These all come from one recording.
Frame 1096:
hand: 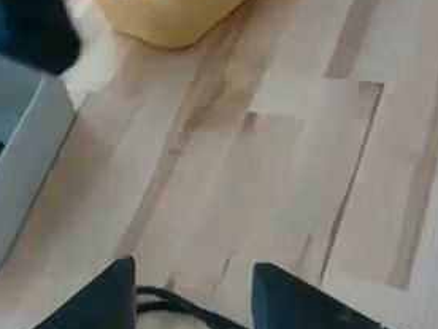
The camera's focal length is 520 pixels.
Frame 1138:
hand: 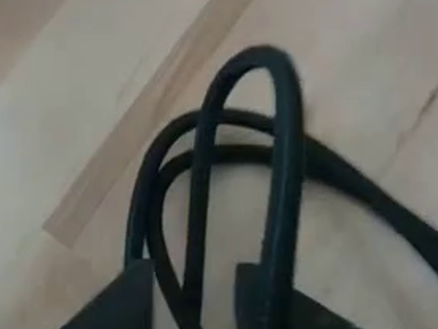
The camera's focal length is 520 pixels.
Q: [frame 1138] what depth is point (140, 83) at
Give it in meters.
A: 0.167 m
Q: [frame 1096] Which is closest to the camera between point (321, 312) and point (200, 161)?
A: point (321, 312)
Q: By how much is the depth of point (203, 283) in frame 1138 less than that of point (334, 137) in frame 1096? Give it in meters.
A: 0.214 m
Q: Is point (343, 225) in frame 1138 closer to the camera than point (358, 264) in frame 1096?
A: yep
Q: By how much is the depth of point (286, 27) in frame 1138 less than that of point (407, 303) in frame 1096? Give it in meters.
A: 0.111 m
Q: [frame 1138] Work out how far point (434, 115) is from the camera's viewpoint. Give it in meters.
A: 0.158 m
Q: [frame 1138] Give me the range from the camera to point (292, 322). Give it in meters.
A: 0.079 m
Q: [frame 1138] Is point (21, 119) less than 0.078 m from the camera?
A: nope
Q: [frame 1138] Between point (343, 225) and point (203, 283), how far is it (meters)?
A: 0.043 m
